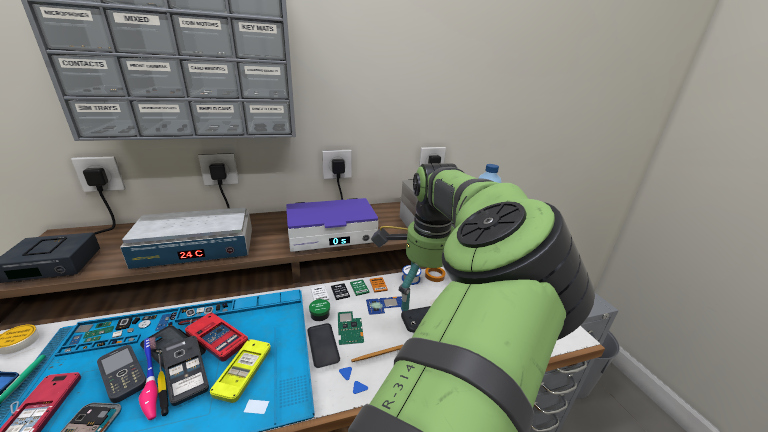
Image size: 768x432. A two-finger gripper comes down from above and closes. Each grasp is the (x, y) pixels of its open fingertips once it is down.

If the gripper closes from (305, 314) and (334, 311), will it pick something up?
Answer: Yes

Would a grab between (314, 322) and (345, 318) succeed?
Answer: No

